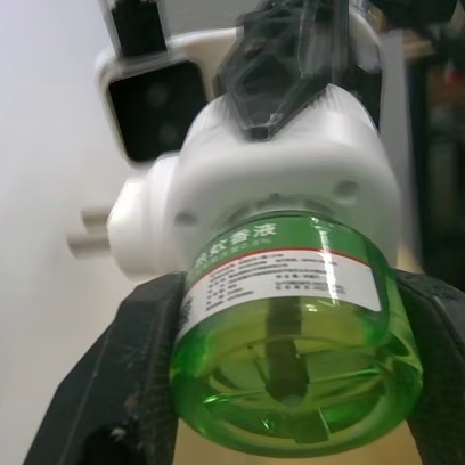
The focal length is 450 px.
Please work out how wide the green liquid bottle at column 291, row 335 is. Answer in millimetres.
Close to 37 mm.

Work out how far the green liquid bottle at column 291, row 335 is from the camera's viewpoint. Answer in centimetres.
6.4 cm from the camera.

